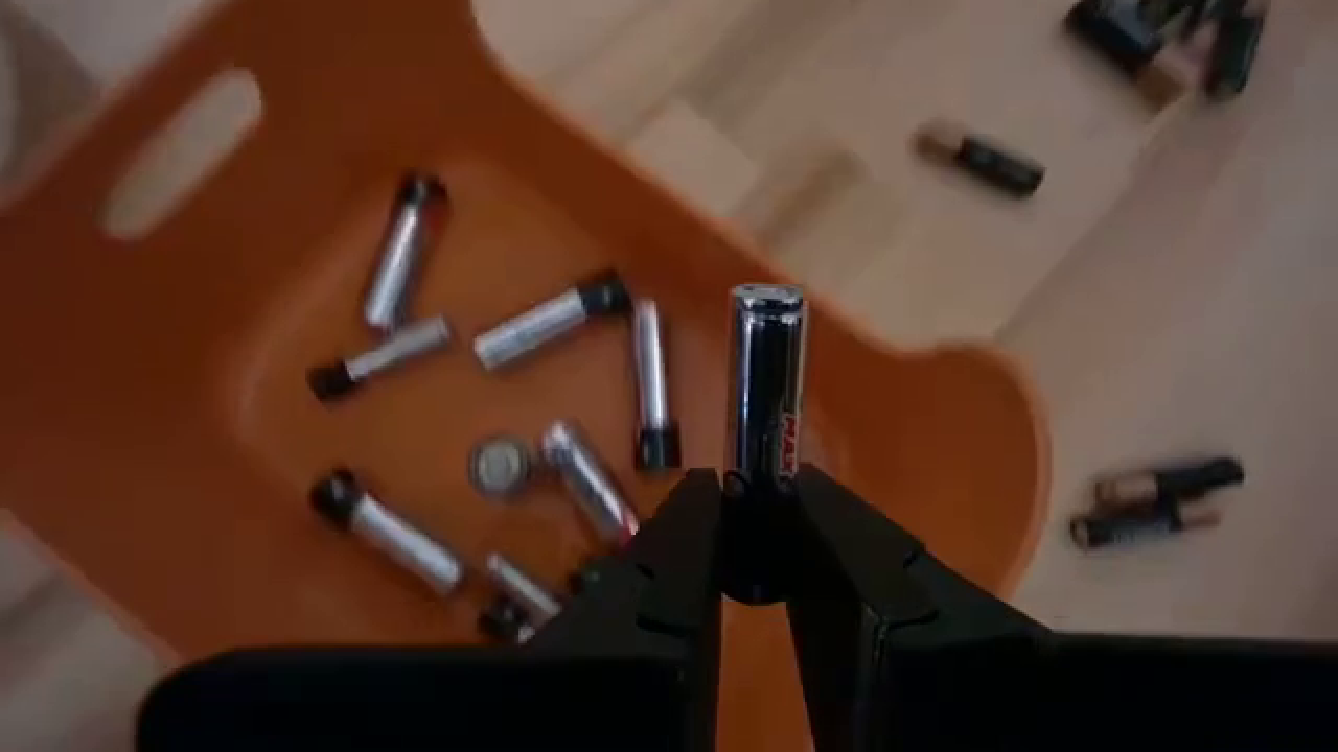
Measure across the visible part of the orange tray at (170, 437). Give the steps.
Actual span ~ 14.0 cm
Edge pixels: (116, 607), (559, 117)
Span in the image = sqrt((559 - 116)**2 + (607 - 117)**2) = 661 px
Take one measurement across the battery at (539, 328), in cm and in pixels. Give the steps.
Actual span ~ 4.7 cm
Edge pixels: (479, 359), (623, 287)
Span in the image = sqrt((623 - 479)**2 + (359 - 287)**2) = 161 px
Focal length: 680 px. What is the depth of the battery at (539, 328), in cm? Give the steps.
Depth = focal length * actual span / span in the image = 680 * 4.7 / 161 = 19.9 cm
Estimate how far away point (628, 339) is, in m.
0.212
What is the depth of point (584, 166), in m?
0.182
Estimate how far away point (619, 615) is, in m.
0.061
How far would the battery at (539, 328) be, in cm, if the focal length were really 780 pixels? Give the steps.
Depth = focal length * actual span / span in the image = 780 * 4.7 / 161 = 22.8 cm
